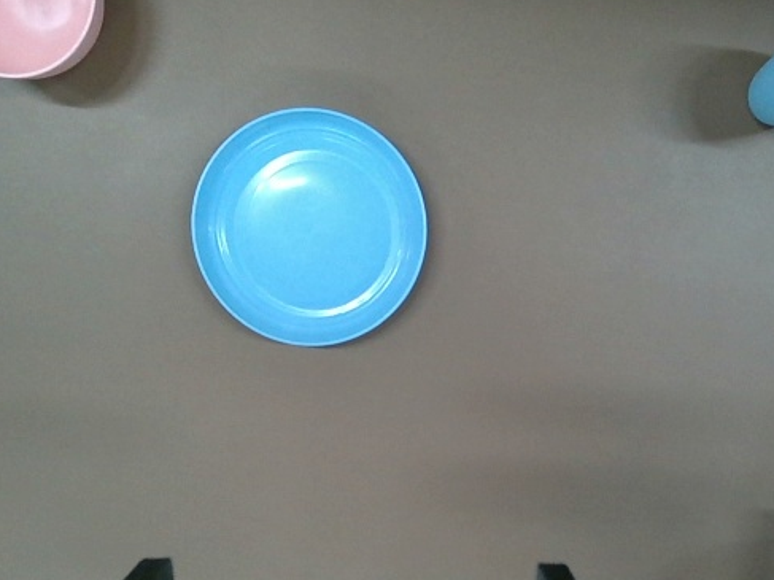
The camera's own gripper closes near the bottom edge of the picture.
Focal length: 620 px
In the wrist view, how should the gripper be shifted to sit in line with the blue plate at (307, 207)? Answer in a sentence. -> The horizontal and vertical correction to target the blue plate at (307, 207) is 67mm to the left and 143mm up.
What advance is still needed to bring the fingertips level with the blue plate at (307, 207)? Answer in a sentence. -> The remaining forward travel before the fingers are even with the blue plate at (307, 207) is 390mm.
